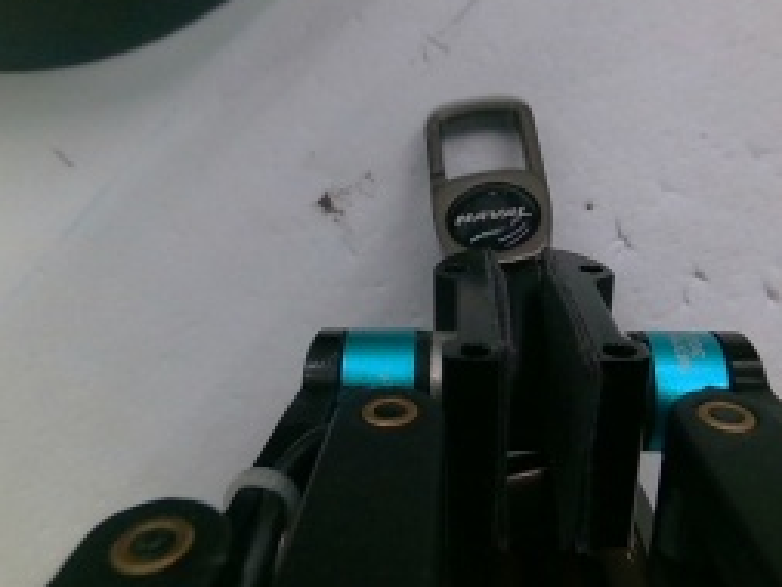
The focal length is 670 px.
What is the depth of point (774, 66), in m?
0.140
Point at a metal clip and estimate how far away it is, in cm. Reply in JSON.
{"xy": [489, 205], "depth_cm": 10.9}
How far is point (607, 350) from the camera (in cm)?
8.0
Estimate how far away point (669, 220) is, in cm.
13.4
